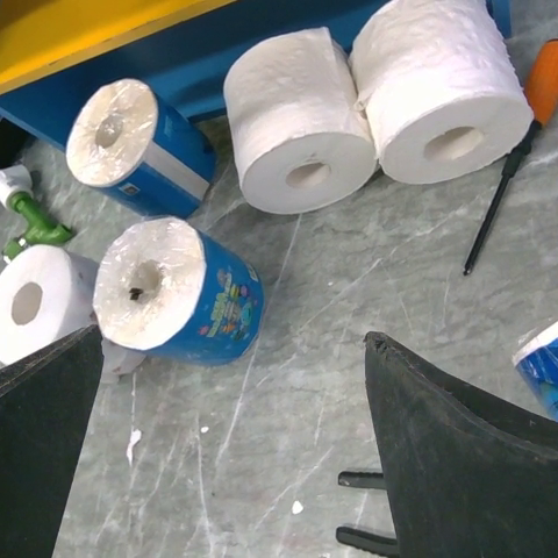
**Question:** If a loop walks image rows from top to bottom, which of the orange-handled screwdriver at x=556, y=58 or the blue roll at x=138, y=151 does it hit last?
**Answer:** the blue roll

**Question:** In a mirrored, selfie-style preview of this shot, which way from the orange-handled screwdriver at x=556, y=58 is the blue roll at x=138, y=151: left or right?
**Answer:** right

**Question:** An arm moving in from the image's right side grabs the first object it reaches horizontally. Which is it, the blue roll at x=138, y=151 or the orange-handled screwdriver at x=556, y=58?
**Answer:** the orange-handled screwdriver

**Question:** If you index the photo as a matrix with rows counted from the top, does the orange-handled screwdriver at x=556, y=58 sit in a later row than the blue roll at x=138, y=151?
**Answer:** no

